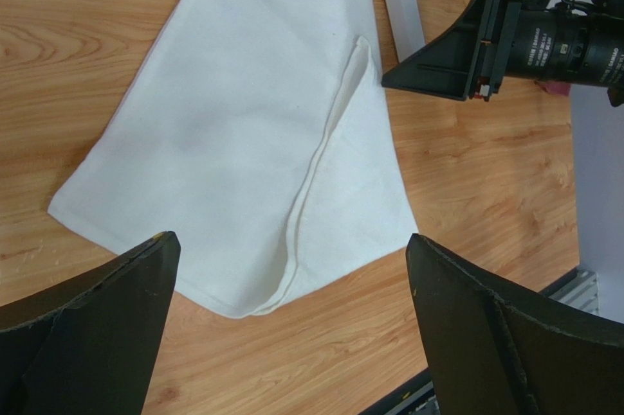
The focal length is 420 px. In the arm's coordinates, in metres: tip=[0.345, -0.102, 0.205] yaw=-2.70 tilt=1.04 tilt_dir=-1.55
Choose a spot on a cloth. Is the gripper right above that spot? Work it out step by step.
Cloth: pixel (240, 158)
Going straight down, the gripper lands at: (145, 222)
Error right in the image: about 0.078 m
Error up in the image: about 0.054 m
Image right, in the arm's axes = (cos(yaw), sin(yaw)) = (cos(-2.70), sin(-2.70)) = (-0.904, -0.427)
Image up, in the arm's axes = (-sin(yaw), cos(yaw)) = (0.427, -0.904)
Move = error right * image right + error up * image up = 0.078 * (-0.904, -0.427) + 0.054 * (0.427, -0.904) = (-0.047, -0.082) m
Target = tip + move = (0.345, -0.102) + (-0.047, -0.082) = (0.298, -0.184) m
Distance to move = sqrt((-0.047)^2 + (-0.082)^2) = 0.095 m
Lined up (within 0.02 m)? 0.095 >= 0.02, so no
